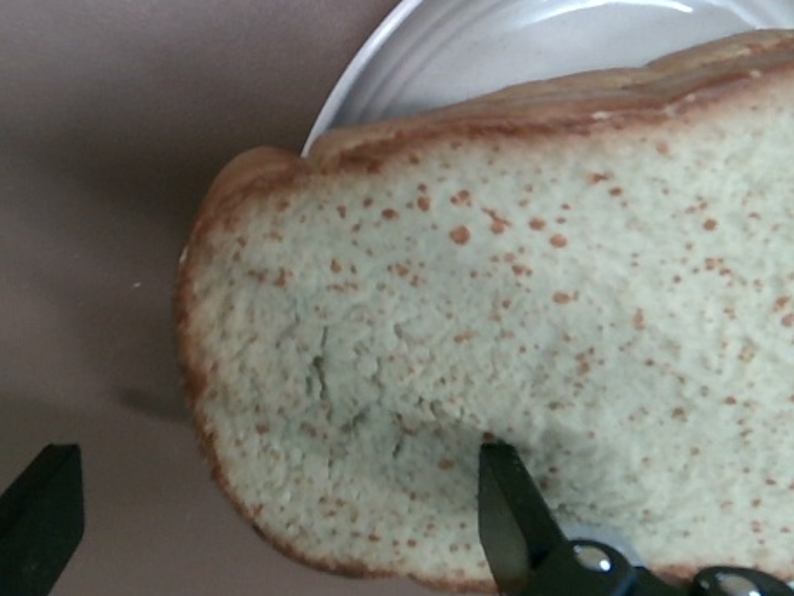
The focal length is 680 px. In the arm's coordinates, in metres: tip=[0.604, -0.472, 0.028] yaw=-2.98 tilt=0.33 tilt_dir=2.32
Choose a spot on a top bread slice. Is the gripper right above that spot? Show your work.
Top bread slice: pixel (605, 270)
Where the gripper would land: (281, 458)
Error right in the picture ≈ 0.063 m
Error up in the picture ≈ 0.056 m
Picture right, in the arm's axes = (cos(yaw), sin(yaw)) = (cos(-2.98), sin(-2.98)) = (-0.987, -0.161)
Picture up, in the arm's axes = (-sin(yaw), cos(yaw)) = (0.161, -0.987)
Move = error right × picture right + error up × picture up = 0.063 × (-0.987, -0.161) + 0.056 × (0.161, -0.987) = (-0.053, -0.065) m
Goal = tip + move = (0.604, -0.472) + (-0.053, -0.065) = (0.551, -0.537) m
Distance to move = √((-0.053)² + (-0.065)²) = 0.084 m
Lined up (within 0.02 m)? 0.084 ≥ 0.02, so no
